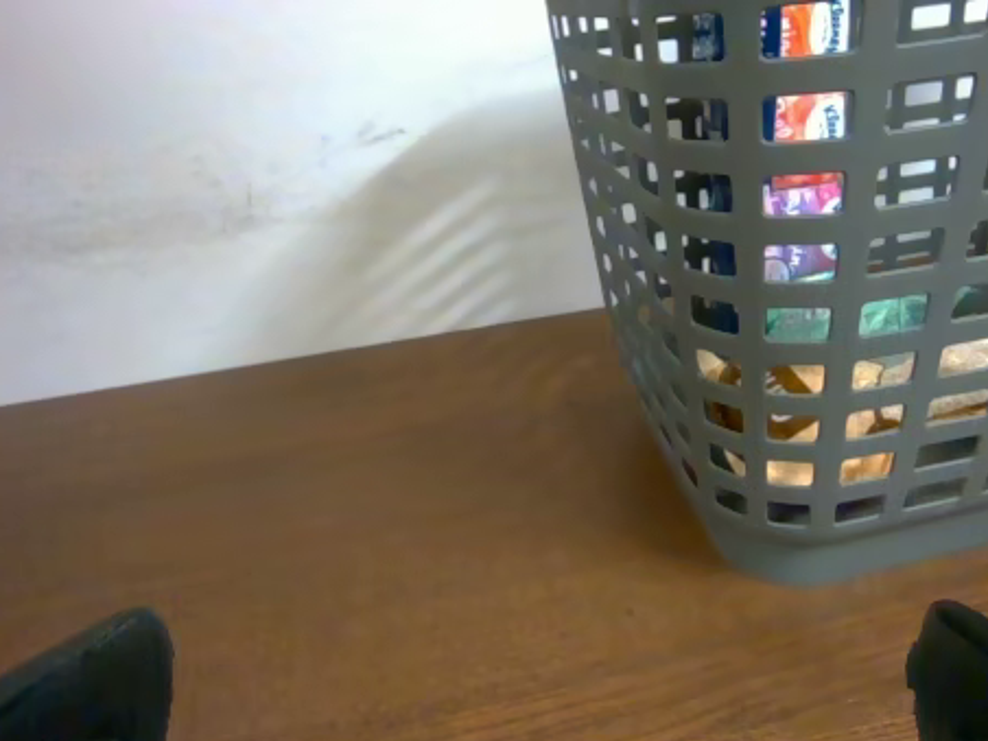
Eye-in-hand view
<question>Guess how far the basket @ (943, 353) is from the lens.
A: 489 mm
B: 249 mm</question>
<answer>B: 249 mm</answer>
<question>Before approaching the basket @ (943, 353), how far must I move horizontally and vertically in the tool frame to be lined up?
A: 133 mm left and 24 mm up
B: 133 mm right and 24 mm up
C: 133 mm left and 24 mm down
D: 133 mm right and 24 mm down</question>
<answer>D: 133 mm right and 24 mm down</answer>
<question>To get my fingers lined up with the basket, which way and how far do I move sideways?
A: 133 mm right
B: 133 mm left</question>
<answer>A: 133 mm right</answer>
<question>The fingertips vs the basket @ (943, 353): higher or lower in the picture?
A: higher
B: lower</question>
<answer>B: lower</answer>
